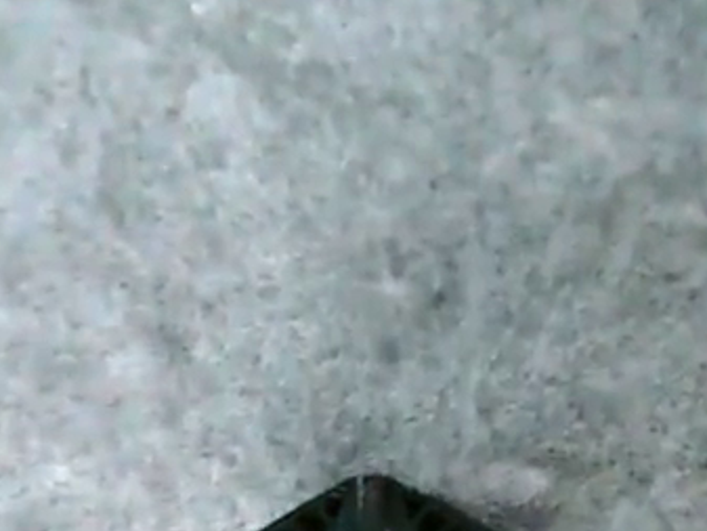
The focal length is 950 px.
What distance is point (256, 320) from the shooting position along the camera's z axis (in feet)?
0.362

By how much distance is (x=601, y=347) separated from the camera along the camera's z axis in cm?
10.8

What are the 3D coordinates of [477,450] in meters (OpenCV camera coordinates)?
(0.015, 0.022, 0.113)

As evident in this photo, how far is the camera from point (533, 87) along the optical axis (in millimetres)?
102

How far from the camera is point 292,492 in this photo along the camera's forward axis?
0.116m

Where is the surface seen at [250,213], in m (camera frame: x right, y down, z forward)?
(-0.011, -0.006, 0.107)

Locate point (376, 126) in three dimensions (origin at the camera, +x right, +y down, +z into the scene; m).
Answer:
(0.003, -0.015, 0.104)

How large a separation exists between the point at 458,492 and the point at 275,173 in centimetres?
4.4

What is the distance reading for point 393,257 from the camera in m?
0.107

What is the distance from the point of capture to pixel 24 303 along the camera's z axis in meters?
0.112

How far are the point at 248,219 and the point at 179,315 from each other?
1.4 centimetres

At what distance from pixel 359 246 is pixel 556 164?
23 mm

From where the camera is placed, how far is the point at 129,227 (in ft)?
0.357

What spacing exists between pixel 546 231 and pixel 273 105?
0.033 meters

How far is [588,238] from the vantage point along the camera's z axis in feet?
0.345

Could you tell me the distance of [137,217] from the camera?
109mm

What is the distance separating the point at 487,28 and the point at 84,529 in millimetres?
77
